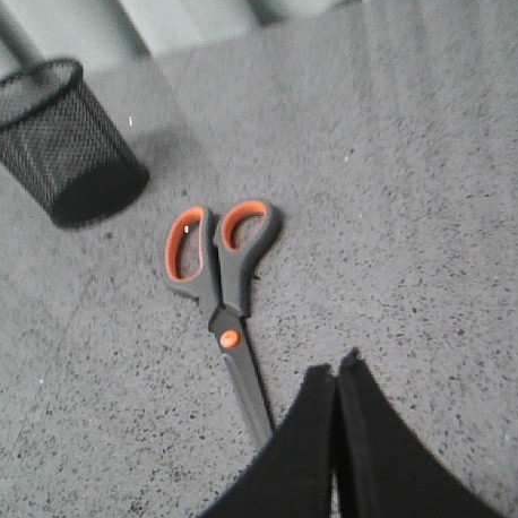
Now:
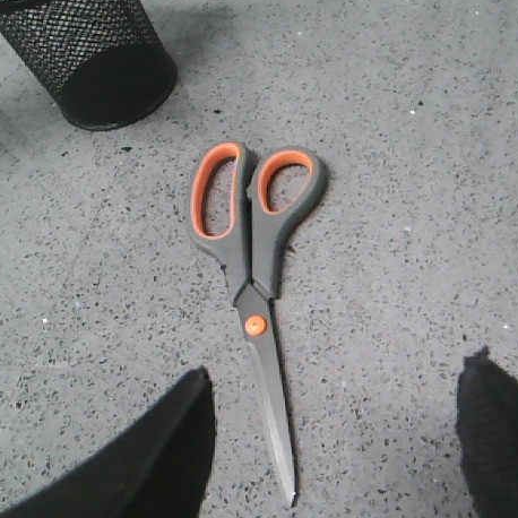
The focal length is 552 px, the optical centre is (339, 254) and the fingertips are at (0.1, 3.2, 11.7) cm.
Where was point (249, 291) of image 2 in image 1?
[222, 315]
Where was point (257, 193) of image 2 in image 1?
[221, 238]
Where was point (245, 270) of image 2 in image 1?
[216, 298]
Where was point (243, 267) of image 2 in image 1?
[214, 295]
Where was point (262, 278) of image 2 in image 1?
[232, 300]
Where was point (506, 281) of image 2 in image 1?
[442, 259]
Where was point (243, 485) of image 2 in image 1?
[232, 475]
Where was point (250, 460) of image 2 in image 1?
[236, 453]
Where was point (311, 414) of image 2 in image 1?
[288, 402]
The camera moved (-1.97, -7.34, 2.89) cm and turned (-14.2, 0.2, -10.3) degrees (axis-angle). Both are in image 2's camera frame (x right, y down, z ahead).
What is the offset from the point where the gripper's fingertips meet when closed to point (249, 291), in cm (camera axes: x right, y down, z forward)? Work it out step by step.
Match in image 1: (222, 315)
Lens distortion: small
Corrected for the turn = (222, 315) rotated by (14.2, -0.2, 10.3) degrees = (222, 156)
Disparity in y = 156 - 291 = -135 px
Pixels from centre = 156 - 254 = -98 px
Depth = (focal length × move down - pixels from centre × move ahead) / disparity = (552 × (-7.34) - (-98) × 2.89) / (-135) = (-4051.68 - (-283.22)) / (-135) = -3768.46 / (-135) = 27.9 cm
Right of the camera = (x - centre x) × depth / focal length = (249 - 339) × 27.9 / 552 = -4.5 cm
Down from the camera = (y - centre y) × depth / focal length = (291 - 254) × 27.9 / 552 = 1.9 cm
Offset = (right, down, depth) - fingertips = (-4.5, 1.9, 27.9) - (0.1, 3.2, 11.7) = (-4.6, -1.3, 16.2) cm
Between the fingers? no
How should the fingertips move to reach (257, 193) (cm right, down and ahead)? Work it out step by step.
Match in image 1: (221, 238)
Lens distortion: small
Corrected for the turn = (221, 238) rotated by (14.2, -0.2, 10.3) degrees = (231, 75)
Disparity in y = 75 - 193 = -118 px
Pixels from centre = 75 - 254 = -179 px
Depth = (focal length × move down - pixels from centre × move ahead) / disparity = (552 × (-7.34) - (-179) × 2.89) / (-118) = (-4051.68 - (-517.31)) / (-118) = -3534.37 / (-118) = 30.0 cm
Right of the camera = (x - centre x) × depth / focal length = (257 - 339) × 30.0 / 552 = -4.5 cm
Down from the camera = (y - centre y) × depth / focal length = (193 - 254) × 30.0 / 552 = -3.3 cm
Offset = (right, down, depth) - fingertips = (-4.5, -3.3, 30.0) - (0.1, 3.2, 11.7) = (-4.6, -6.5, 18.3) cm
Between the fingers? no
